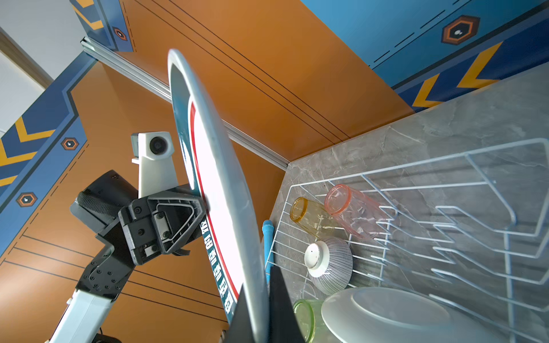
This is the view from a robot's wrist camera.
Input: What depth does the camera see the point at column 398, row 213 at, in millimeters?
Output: Maybe 376 millimeters.
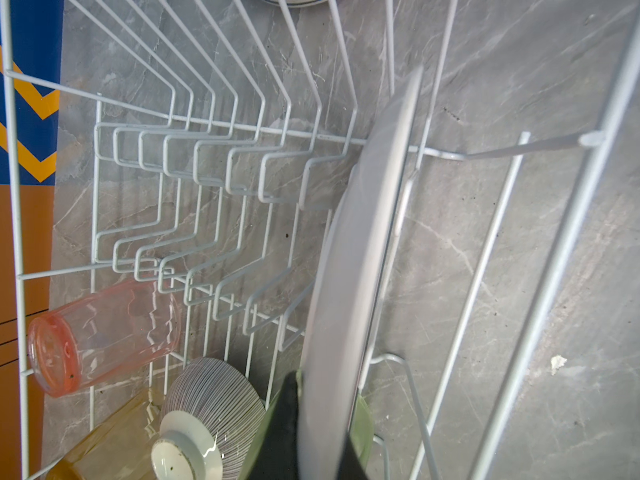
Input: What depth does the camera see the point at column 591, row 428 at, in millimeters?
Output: Maybe 188 millimeters.
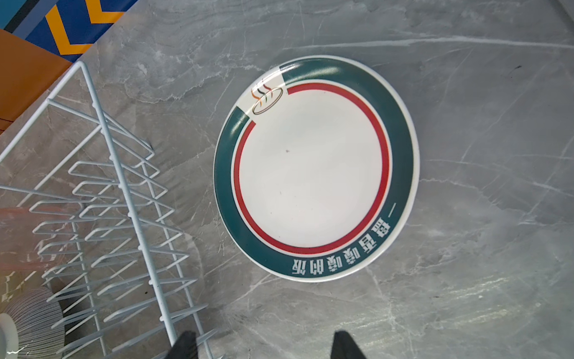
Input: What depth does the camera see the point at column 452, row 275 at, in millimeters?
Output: Maybe 229 millimeters.
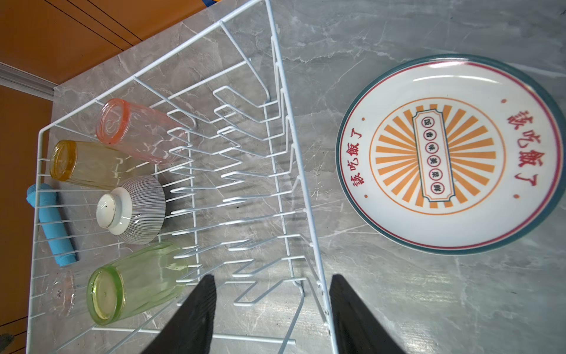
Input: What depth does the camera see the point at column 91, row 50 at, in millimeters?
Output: Maybe 510 millimeters.
